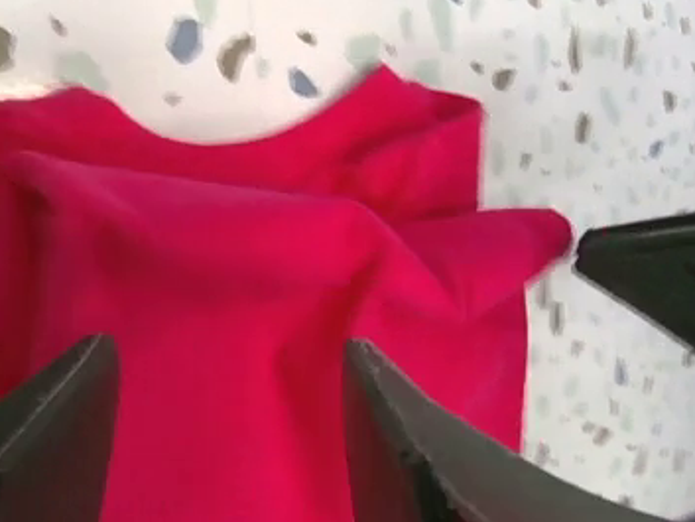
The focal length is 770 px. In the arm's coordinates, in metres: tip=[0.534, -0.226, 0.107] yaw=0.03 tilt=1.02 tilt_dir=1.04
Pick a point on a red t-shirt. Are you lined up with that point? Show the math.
Red t-shirt: pixel (219, 276)
Going straight down, the gripper lands at: (36, 302)
Gap right in the picture ≈ 0.056 m
Gap up in the picture ≈ 0.003 m
Picture right, in the arm's axes = (cos(yaw), sin(yaw)) = (cos(0.03), sin(0.03)) = (1.000, 0.030)
Picture up, in the arm's axes = (-sin(yaw), cos(yaw)) = (-0.030, 1.000)
Move = gap right · picture right + gap up · picture up = 0.056 · (1.000, 0.030) + 0.003 · (-0.030, 1.000) = (0.056, 0.005) m
Goal = tip + move = (0.534, -0.226) + (0.056, 0.005) = (0.590, -0.221) m
Distance to move = √(0.056² + 0.005²) = 0.056 m
Lined up (within 0.02 m)? 0.056 ≥ 0.02, so no
